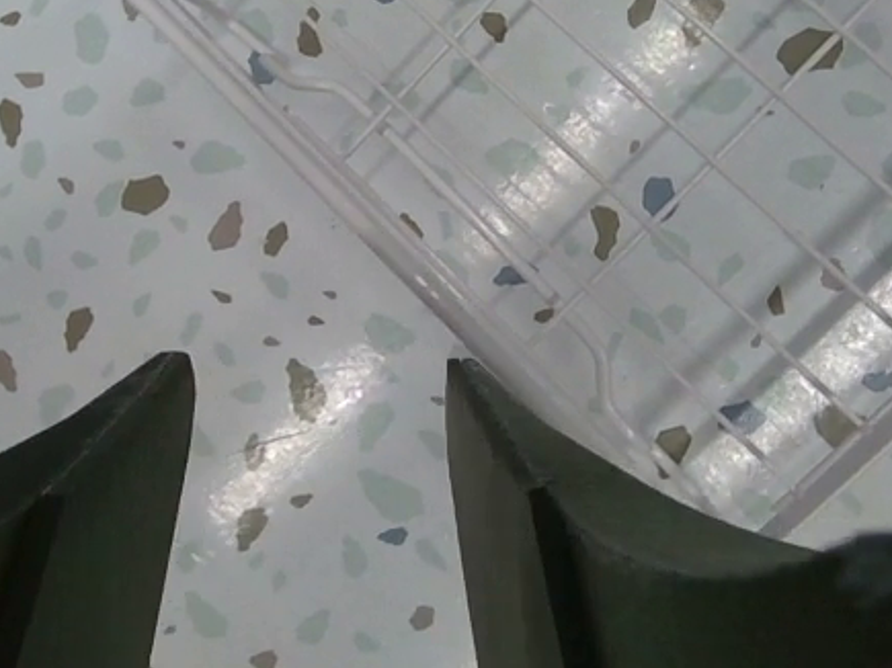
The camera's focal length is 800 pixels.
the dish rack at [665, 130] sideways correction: right: 5in
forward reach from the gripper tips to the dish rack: 5in
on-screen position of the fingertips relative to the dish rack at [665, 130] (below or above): below
